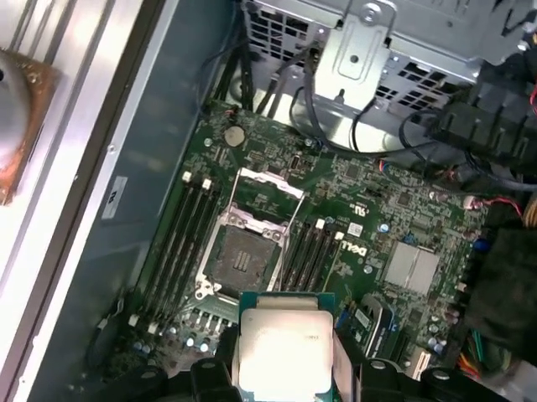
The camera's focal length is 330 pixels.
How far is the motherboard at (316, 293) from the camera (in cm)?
32.9
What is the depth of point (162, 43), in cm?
18.7
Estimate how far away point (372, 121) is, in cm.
35.0
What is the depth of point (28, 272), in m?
0.35
